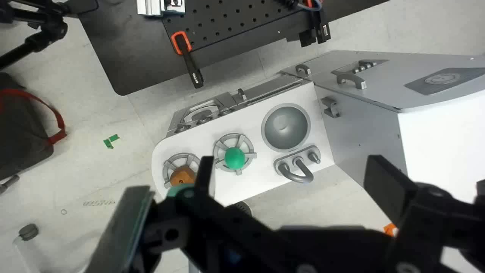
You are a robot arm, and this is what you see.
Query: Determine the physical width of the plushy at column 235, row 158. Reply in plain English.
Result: Side to side, the width of the plushy at column 235, row 158 is about 6.7 cm.
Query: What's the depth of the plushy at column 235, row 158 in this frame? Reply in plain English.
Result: The distance between the lens and the plushy at column 235, row 158 is 85.7 cm.
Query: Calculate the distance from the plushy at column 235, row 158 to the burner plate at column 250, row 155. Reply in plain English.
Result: The straight-line distance between the plushy at column 235, row 158 and the burner plate at column 250, row 155 is 6.1 cm.
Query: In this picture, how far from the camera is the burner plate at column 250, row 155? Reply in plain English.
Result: The range from the camera to the burner plate at column 250, row 155 is 89.5 cm.
